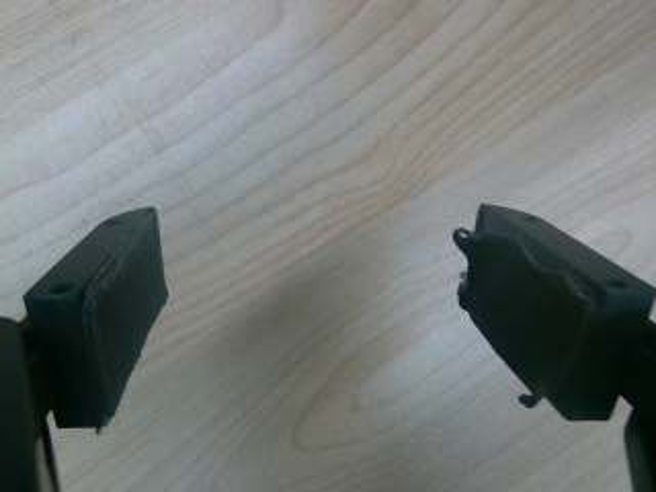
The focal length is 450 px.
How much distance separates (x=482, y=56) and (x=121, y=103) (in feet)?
0.394

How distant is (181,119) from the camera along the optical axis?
13.9cm

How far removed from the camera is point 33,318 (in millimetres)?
67

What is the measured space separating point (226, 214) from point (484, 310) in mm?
79

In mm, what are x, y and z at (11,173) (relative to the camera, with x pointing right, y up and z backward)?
(-101, 23, -131)

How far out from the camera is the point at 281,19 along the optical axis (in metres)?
0.146

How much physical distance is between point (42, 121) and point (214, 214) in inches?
2.50

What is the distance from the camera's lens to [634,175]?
0.508ft

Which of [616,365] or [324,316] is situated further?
[324,316]

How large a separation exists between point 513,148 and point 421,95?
35 mm

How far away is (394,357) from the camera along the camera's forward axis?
140 millimetres

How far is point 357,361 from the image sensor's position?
13.8 cm

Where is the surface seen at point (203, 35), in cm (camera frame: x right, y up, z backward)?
(-4.1, 6.9, -14.3)

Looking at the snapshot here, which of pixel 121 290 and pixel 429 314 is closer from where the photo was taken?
pixel 121 290

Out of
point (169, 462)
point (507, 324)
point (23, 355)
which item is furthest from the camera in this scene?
point (169, 462)

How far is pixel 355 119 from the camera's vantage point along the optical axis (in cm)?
14.6

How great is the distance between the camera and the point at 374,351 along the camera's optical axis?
0.139 metres

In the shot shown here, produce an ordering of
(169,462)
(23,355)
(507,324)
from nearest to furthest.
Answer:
(23,355)
(507,324)
(169,462)

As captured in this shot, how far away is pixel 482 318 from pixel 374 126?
0.072 metres

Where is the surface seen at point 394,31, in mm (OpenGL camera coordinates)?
(22, 72, -150)

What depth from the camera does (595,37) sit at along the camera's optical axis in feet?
0.519

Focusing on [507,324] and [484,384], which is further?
[484,384]

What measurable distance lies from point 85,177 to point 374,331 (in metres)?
0.103
